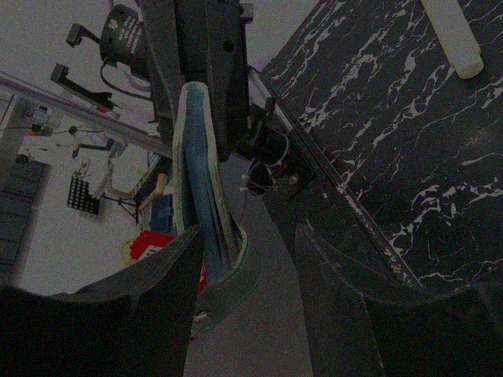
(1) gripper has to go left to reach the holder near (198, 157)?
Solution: yes
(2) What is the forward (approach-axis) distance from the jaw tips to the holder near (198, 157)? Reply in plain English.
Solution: Around 0.020 m forward.
